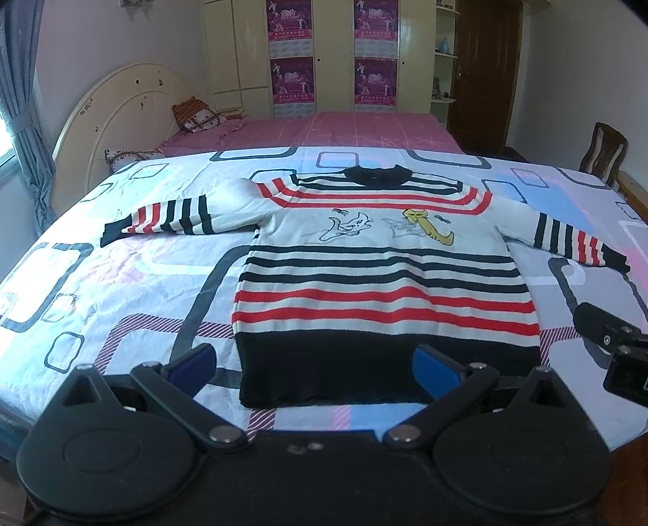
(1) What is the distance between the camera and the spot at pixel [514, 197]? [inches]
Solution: ~22.8 inches
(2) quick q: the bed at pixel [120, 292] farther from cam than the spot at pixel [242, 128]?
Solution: no
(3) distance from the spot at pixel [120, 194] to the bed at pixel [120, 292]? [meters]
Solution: ~0.398 meters
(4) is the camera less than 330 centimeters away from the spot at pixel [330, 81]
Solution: yes
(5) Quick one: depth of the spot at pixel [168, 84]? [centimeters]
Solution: ~154.9 centimeters
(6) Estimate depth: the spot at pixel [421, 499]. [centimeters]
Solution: ~3.9 centimeters
